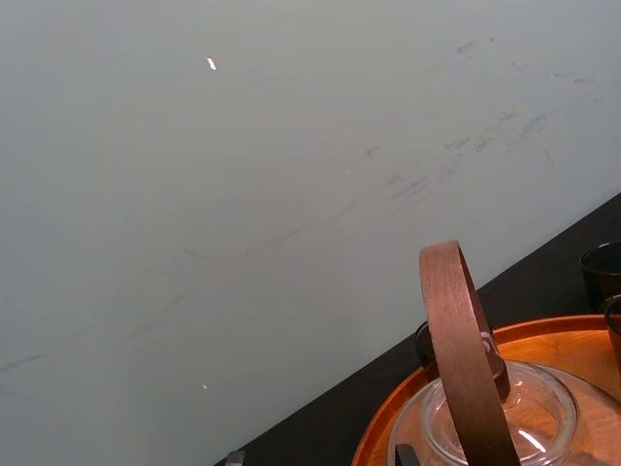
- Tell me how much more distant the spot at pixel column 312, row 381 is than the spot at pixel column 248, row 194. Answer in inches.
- 2.4 inches
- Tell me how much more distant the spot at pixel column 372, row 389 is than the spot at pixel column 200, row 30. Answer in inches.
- 2.7 inches
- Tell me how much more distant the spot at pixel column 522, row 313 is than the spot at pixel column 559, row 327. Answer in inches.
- 3.0 inches
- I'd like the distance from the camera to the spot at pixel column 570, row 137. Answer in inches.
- 20.4 inches
